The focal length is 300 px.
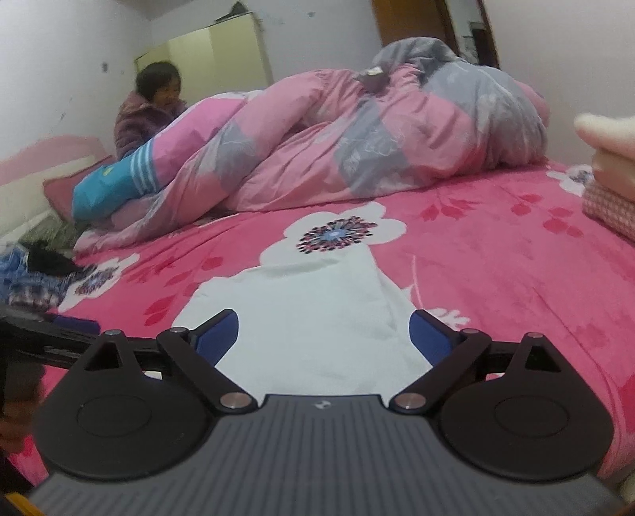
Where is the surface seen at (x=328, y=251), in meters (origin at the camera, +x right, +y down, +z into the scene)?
(0.005, 0.009, 0.446)

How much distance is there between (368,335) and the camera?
21.9 centimetres

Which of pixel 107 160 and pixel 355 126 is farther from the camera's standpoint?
pixel 107 160

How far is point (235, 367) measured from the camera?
22.2cm

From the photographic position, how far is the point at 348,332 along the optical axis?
0.753 feet

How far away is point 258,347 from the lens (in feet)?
0.79

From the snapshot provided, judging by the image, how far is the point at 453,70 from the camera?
0.65 metres

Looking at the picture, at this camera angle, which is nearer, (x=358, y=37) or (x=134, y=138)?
(x=134, y=138)

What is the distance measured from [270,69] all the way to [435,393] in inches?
98.97

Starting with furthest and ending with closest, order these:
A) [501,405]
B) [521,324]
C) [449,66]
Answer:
[449,66] → [521,324] → [501,405]

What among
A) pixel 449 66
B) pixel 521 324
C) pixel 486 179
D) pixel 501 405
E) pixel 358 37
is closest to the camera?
pixel 501 405

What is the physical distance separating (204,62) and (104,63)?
0.79m

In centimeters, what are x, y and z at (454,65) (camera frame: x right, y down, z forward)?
(36.9, -51.3, 66.9)

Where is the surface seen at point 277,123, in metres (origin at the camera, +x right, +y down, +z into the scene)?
(-0.128, -0.331, 0.748)

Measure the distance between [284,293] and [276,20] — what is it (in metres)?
2.58

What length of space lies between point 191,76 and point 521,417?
243.5 cm

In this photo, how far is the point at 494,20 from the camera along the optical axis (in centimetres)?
111.1

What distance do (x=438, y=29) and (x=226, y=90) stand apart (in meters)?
1.73

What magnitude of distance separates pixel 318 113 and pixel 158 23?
2.54 meters

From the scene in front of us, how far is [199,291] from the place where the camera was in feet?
1.20

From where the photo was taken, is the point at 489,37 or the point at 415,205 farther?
the point at 489,37

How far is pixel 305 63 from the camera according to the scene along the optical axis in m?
2.07

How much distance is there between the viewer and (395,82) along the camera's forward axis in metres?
0.71
